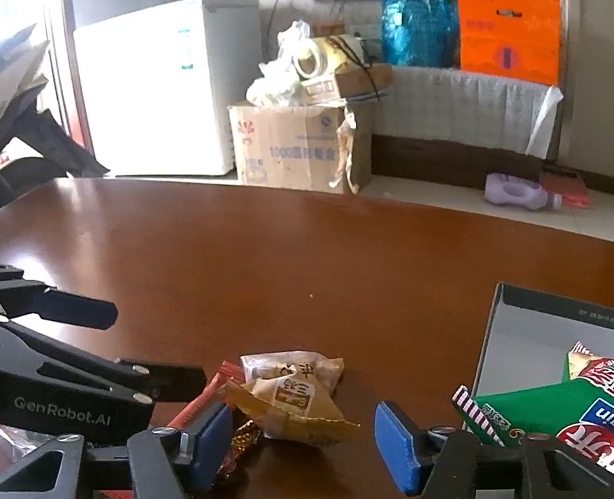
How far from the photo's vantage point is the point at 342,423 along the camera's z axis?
192mm

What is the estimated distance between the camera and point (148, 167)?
2155mm

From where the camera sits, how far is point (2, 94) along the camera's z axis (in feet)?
3.093

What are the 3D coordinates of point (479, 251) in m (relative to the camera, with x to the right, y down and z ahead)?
(0.165, -0.001, 0.392)

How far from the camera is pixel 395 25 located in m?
1.668

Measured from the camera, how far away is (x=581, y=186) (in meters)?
1.754

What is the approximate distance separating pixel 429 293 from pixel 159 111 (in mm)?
1960

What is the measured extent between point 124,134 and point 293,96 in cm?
105.4

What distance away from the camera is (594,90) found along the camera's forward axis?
1682 mm

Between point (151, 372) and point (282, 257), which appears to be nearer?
point (151, 372)

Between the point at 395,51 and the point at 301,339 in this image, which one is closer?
the point at 301,339

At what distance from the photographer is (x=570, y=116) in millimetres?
1802

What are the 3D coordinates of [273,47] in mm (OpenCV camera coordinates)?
(-180, -1135, 2215)

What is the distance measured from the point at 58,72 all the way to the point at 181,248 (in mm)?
2367

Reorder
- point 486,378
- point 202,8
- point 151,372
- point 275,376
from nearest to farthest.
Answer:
point 151,372
point 275,376
point 486,378
point 202,8

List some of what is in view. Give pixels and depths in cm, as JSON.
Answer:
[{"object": "tan snack packet", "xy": [292, 393], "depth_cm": 19.9}, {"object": "green chip bag", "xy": [591, 425], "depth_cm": 12.5}, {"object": "grey box", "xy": [596, 321], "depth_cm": 23.7}]

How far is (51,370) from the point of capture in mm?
127

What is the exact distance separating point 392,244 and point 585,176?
2034 millimetres
